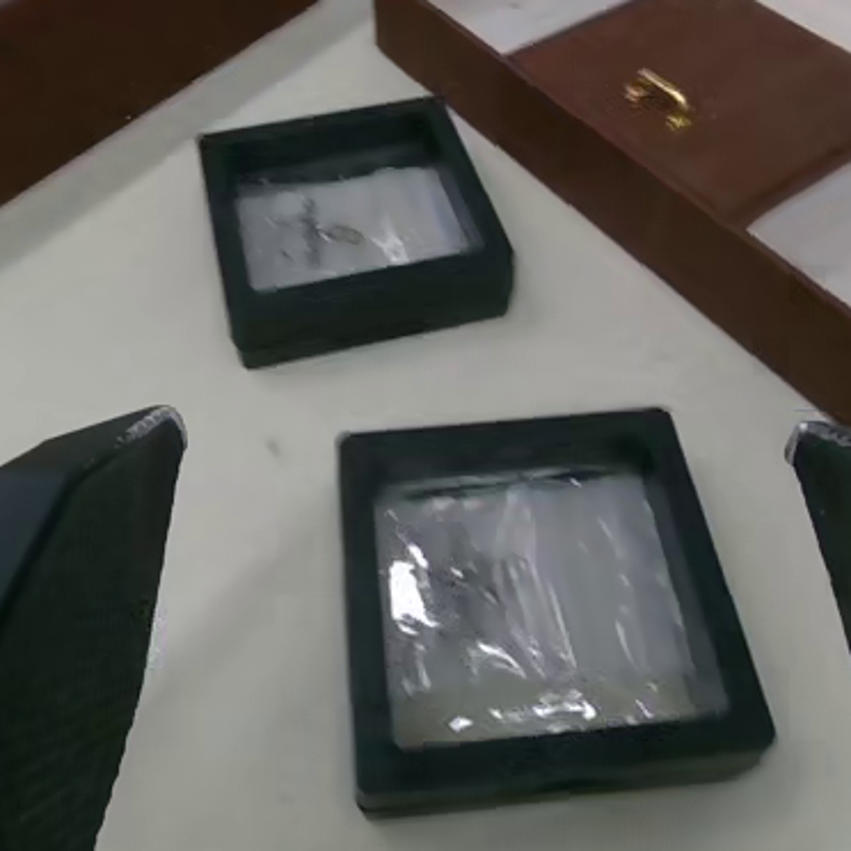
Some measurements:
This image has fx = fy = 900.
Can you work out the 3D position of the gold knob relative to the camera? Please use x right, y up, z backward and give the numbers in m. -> (0.058, 0.073, -0.225)
